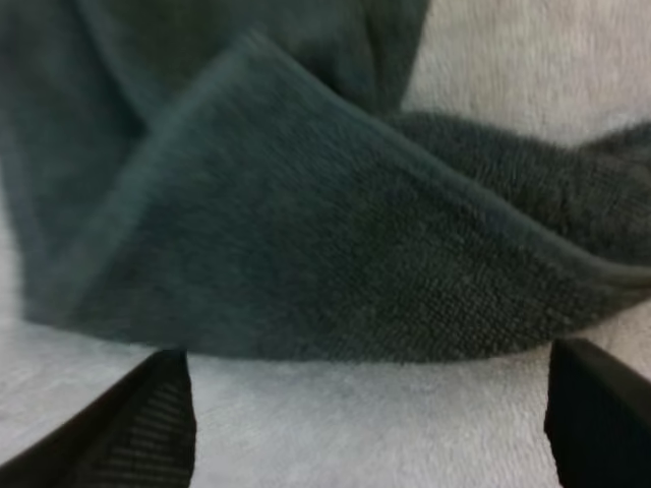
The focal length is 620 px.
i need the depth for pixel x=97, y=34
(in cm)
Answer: 23.5 cm
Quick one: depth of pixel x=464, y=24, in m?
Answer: 0.239 m
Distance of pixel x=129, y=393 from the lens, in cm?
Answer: 8.8 cm
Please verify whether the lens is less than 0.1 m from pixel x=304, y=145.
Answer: no
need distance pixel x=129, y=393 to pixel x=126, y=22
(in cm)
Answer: 18.5 cm
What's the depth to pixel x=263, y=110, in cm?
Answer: 20.7 cm
